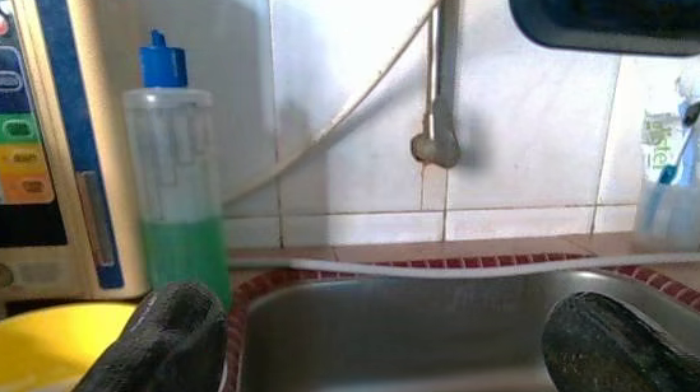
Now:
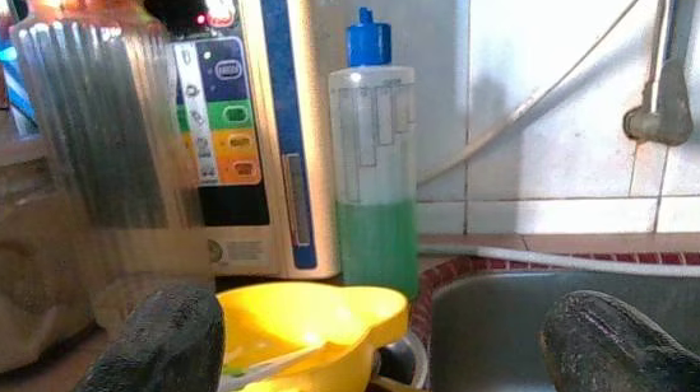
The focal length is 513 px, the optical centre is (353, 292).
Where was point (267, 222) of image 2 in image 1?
[64, 241]
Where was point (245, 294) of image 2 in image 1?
[39, 319]
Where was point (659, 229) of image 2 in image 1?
[447, 238]
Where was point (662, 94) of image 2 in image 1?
[436, 124]
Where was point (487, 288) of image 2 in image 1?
[302, 297]
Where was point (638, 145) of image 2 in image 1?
[424, 166]
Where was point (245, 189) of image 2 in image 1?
[36, 207]
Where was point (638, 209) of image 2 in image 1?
[429, 221]
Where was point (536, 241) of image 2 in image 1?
[345, 251]
